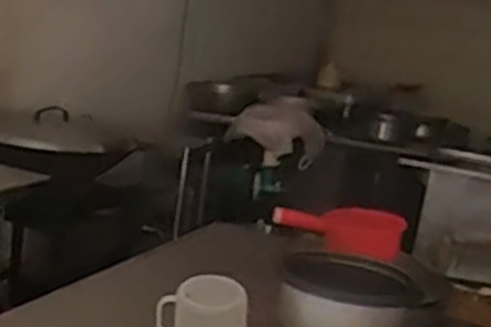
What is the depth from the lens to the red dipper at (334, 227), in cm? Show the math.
Edge pixels: (272, 215), (401, 239)
Physical size parallel to the image plane ~ 28.9 cm
Size in the image = sqrt((401 - 272)**2 + (239 - 215)**2) = 131 px
Focal length ~ 820 px
Depth = focal length * physical size / size in the image = 820 * 28.9 / 131 = 180.9 cm
